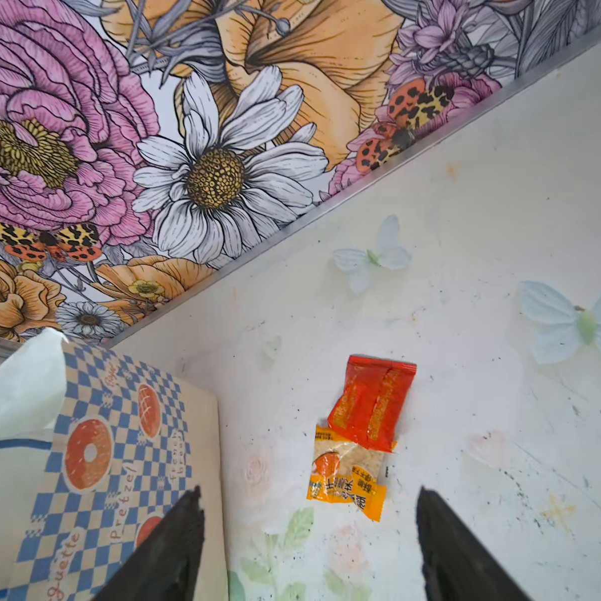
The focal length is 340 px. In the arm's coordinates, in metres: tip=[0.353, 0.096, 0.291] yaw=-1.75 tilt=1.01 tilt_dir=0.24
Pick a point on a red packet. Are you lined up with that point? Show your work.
Red packet: at (365, 414)
Where the gripper would land, going straight down: (468, 486)
Offset right in the picture ≈ -0.084 m
Offset up in the picture ≈ 0.065 m
Picture right, in the arm's axes = (cos(yaw), sin(yaw)) = (cos(-1.75), sin(-1.75)) = (-0.178, -0.984)
Picture up, in the arm's axes = (-sin(yaw), cos(yaw)) = (0.984, -0.178)
Move = offset right * picture right + offset up * picture up = -0.084 * (-0.178, -0.984) + 0.065 * (0.984, -0.178) = (0.079, 0.071) m
Goal = tip + move = (0.353, 0.096) + (0.079, 0.071) = (0.432, 0.167) m
Length of the move = sqrt(0.079^2 + 0.071^2) = 0.106 m
Lined up (within 0.02 m)? 0.106 >= 0.02, so no
